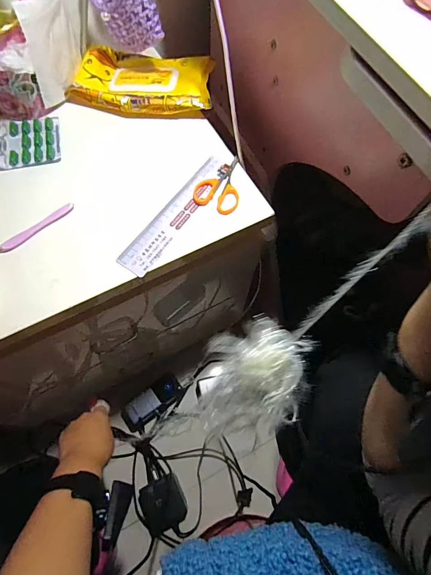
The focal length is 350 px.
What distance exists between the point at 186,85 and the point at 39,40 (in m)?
0.184

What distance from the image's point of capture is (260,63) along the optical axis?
1.485ft

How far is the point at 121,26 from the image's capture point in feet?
1.472

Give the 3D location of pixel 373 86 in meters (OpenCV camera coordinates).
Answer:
(0.106, -0.134, 0.231)

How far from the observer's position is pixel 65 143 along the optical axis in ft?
1.763

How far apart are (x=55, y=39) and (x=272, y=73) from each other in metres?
0.277

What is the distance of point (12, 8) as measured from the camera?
0.375 metres

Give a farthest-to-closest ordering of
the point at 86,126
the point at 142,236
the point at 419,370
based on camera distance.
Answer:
1. the point at 86,126
2. the point at 142,236
3. the point at 419,370

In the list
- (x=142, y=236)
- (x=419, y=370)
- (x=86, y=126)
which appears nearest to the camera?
(x=419, y=370)

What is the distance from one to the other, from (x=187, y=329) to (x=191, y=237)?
1.552ft

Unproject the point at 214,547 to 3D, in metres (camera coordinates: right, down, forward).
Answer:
(0.000, 0.187, 0.249)

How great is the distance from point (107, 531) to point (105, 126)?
1.864ft

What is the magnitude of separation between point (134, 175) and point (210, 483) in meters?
0.639

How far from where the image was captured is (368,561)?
243mm

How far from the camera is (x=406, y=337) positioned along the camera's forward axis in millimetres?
234

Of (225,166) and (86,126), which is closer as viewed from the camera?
(225,166)

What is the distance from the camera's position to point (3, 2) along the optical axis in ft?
1.218

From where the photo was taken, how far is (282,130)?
0.481m

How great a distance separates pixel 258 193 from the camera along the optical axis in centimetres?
44.6

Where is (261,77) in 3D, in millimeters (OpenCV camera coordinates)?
(62, -282, 464)

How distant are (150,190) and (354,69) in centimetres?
42.1

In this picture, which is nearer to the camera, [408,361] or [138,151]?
[408,361]

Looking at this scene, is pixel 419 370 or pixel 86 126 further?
pixel 86 126
